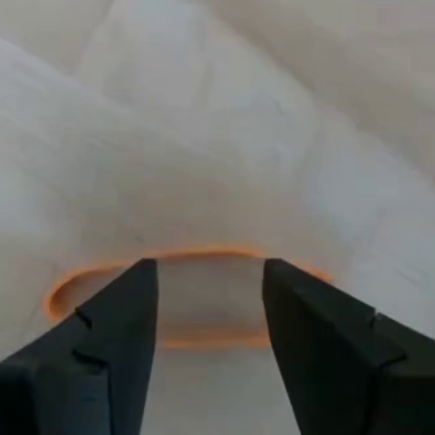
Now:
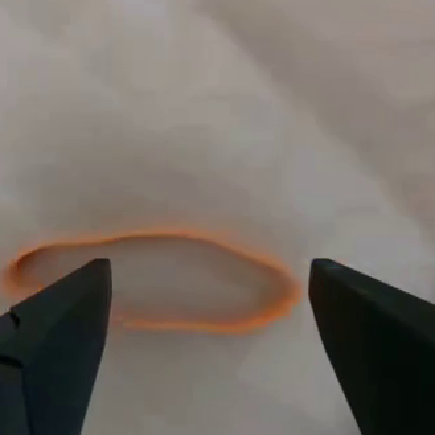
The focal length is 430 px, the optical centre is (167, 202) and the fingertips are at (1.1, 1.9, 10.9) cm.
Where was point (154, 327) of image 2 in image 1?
[193, 345]
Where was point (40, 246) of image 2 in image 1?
[74, 275]
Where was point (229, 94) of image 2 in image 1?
[254, 103]
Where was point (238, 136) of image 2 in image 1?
[267, 144]
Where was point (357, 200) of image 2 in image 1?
[397, 198]
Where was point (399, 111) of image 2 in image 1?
[433, 102]
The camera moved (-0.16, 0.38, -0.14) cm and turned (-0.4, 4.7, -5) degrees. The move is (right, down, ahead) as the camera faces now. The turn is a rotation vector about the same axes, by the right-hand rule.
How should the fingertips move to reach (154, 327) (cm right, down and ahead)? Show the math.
In image 1: (193, 345)
Lens distortion: small
Corrected for the turn = (193, 345) rotated by (0.4, -4.7, 5) degrees = (145, 342)
Parallax in y = 342 − 327 = 15 px
Pixels from centre = 342 − 202 = 140 px
Depth = (focal length × move down − pixels from centre × move ahead) ÷ parallax = (430 × 0.38 − 140 × (-0.14)) ÷ 15 = (163.4 − (-19.6)) ÷ 15 = 183 ÷ 15 = 12.2 cm
Right of the camera = (x − centre x) × depth ÷ focal length = (154 − 167) × 12.2 ÷ 430 = -0.4 cm
Down from the camera = (y − centre y) × depth ÷ focal length = (327 − 202) × 12.2 ÷ 430 = 3.5 cm
Offset = (right, down, depth) − fingertips = (-0.4, 3.5, 12.2) − (1.1, 1.9, 10.9) = (-1.5, 1.6, 1.3) cm
Is that point where the fingertips would close? no
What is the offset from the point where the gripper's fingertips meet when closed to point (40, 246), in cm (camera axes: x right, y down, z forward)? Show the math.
In image 1: (74, 275)
Lens distortion: small
Corrected for the turn = (74, 275) rotated by (0.4, -4.7, 5) degrees = (30, 263)
Parallax in y = 263 − 246 = 17 px
Pixels from centre = 263 − 202 = 61 px
Depth = (focal length × move down − pixels from centre × move ahead) ÷ parallax = (430 × 0.38 − 61 × (-0.14)) ÷ 17 = (163.4 − (-8.54)) ÷ 17 = 171.94 ÷ 17 = 10.1 cm
Right of the camera = (x − centre x) × depth ÷ focal length = (40 − 167) × 10.1 ÷ 430 = -3.0 cm
Down from the camera = (y − centre y) × depth ÷ focal length = (246 − 202) × 10.1 ÷ 430 = 1.0 cm
Offset = (right, down, depth) − fingertips = (-3.0, 1.0, 10.1) − (1.1, 1.9, 10.9) = (-4.1, -0.9, -0.8) cm
Is that point where the fingertips would close? maybe
